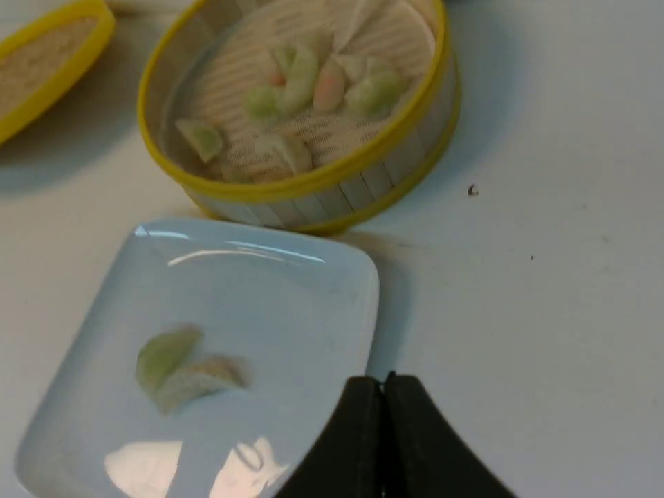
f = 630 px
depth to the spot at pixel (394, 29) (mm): 523
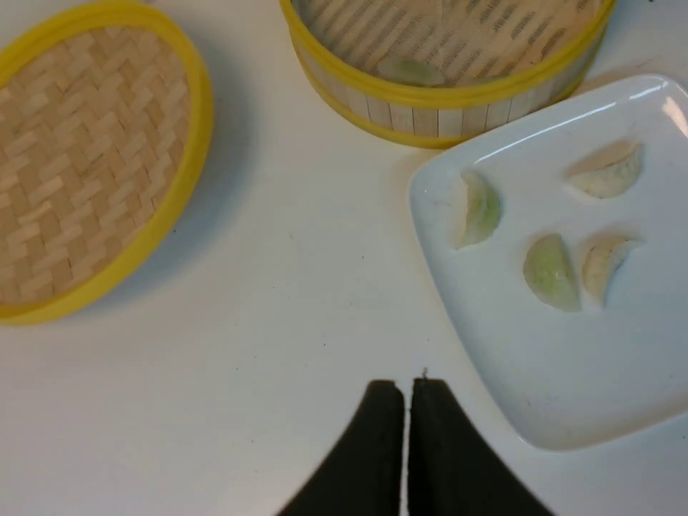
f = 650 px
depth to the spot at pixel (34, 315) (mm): 441
